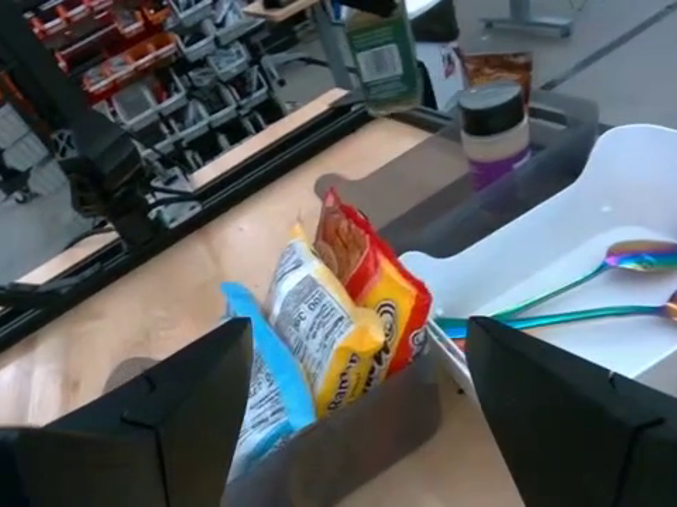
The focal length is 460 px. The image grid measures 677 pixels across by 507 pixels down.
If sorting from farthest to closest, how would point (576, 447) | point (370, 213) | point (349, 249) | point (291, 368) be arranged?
point (370, 213)
point (349, 249)
point (291, 368)
point (576, 447)

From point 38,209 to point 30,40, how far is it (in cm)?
369.8

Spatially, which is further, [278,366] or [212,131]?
[212,131]

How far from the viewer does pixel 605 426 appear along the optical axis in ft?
0.21

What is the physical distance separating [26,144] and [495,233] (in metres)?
2.67

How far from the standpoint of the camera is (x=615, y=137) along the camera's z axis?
0.31 metres

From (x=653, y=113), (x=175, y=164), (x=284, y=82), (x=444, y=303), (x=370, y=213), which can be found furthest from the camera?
(x=284, y=82)

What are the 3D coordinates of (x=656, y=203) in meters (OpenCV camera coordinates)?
(0.214, -0.034, 0.317)

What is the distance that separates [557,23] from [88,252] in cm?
280.9

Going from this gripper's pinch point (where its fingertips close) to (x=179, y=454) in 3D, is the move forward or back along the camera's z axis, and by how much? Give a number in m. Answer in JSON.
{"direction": "back", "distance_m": 0.046}

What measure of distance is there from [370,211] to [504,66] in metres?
0.16

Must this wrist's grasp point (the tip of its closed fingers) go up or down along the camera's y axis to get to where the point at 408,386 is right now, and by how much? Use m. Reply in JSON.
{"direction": "down", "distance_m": 0.052}

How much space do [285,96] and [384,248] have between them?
334.9 centimetres

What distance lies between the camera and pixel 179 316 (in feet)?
1.53

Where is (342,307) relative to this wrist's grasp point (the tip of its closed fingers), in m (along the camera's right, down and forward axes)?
(-0.003, 0.008, 0.123)

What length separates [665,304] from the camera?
27.6cm

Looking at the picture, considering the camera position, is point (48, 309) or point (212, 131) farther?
point (212, 131)

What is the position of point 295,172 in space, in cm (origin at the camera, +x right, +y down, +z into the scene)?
(-5.9, -10.9, 61.0)

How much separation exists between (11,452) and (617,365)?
305 millimetres

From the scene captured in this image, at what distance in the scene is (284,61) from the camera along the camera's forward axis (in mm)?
3946

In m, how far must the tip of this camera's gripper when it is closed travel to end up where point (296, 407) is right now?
0.12

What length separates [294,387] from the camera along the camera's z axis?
0.23 meters

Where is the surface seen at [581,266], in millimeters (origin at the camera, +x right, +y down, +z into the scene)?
(170, 9, 328)

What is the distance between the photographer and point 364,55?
324 millimetres

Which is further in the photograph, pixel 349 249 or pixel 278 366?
pixel 349 249

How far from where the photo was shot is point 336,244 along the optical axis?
0.928ft

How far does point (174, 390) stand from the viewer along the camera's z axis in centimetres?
6.6
